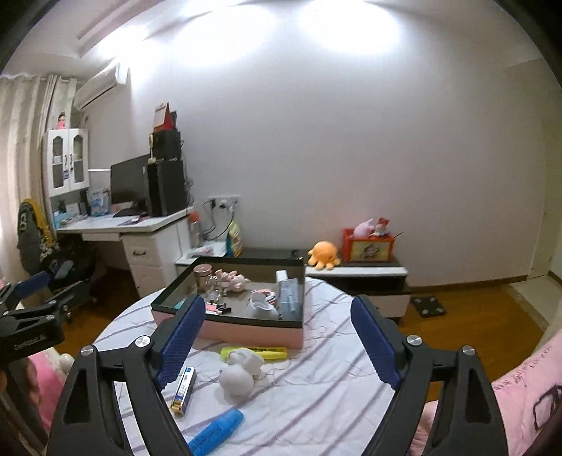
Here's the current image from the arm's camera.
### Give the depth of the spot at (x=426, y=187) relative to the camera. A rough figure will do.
1.3 m

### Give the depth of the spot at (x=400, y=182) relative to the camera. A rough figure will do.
1.3 m

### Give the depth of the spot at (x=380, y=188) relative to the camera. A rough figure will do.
1.4 m

